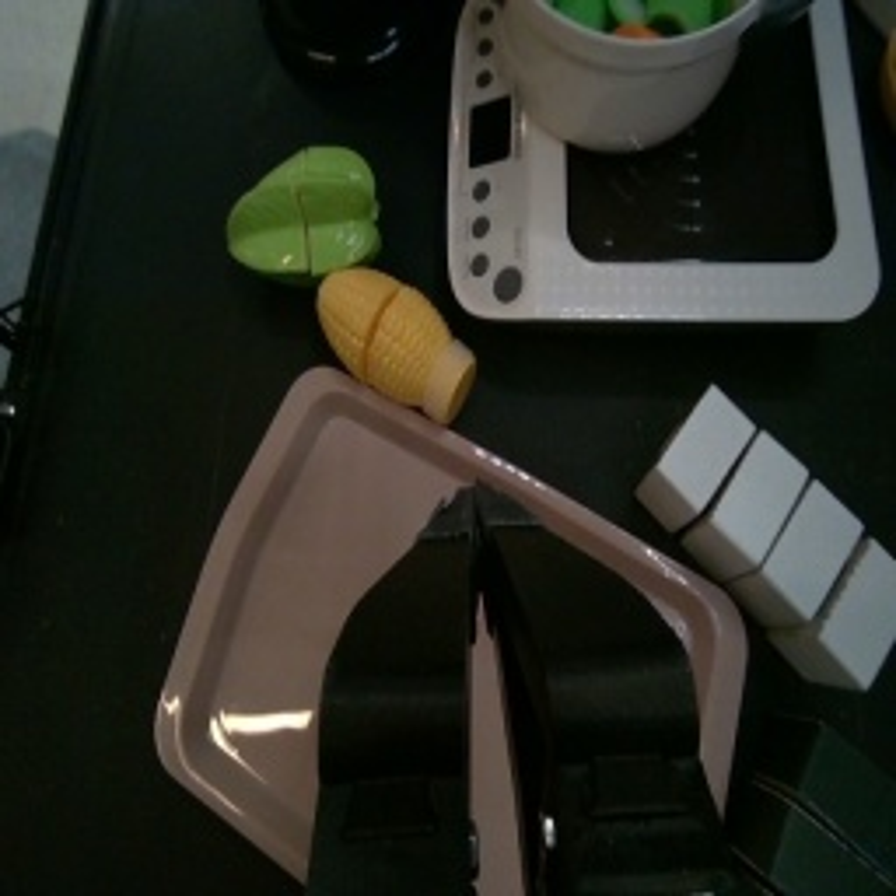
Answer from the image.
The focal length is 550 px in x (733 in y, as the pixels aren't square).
Q: For someone behind the camera facing the same way, is the white box at (708,446) on their right-hand side?
A: yes
Q: If you had to point to where the white box at (708,446) isn't, would you point left or right of centre?
A: left
